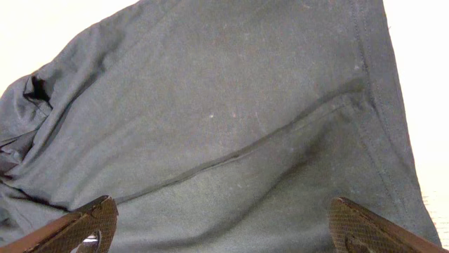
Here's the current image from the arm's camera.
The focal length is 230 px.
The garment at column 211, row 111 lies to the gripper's left.
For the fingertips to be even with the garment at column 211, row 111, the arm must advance 6in.
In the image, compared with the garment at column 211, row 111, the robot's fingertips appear lower.
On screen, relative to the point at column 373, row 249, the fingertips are higher.
